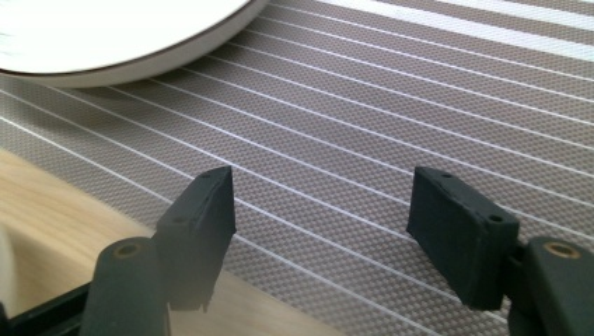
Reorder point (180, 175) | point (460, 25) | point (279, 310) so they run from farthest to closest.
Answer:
point (460, 25)
point (180, 175)
point (279, 310)

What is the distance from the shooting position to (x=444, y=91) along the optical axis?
0.140 metres

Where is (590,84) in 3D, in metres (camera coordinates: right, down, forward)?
(0.131, -0.037, 0.135)

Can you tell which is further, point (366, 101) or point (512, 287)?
point (366, 101)

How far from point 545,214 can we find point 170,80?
0.573ft

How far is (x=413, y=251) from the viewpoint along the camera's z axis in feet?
0.354

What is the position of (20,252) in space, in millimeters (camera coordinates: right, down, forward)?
(-109, 34, 120)

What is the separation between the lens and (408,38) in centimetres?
15.7

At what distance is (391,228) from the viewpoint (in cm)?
11.2

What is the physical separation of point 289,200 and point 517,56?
0.131m

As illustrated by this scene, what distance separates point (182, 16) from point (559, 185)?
0.650 ft

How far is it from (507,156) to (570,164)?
0.023m

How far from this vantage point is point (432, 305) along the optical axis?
0.325 ft

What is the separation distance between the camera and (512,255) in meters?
0.061

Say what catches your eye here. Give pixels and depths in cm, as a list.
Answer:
- mat (422, 105): 13.7 cm

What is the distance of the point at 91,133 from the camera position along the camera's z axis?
0.145 meters

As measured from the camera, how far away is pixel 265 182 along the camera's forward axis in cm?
12.5

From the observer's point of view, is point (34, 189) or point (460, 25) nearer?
point (34, 189)
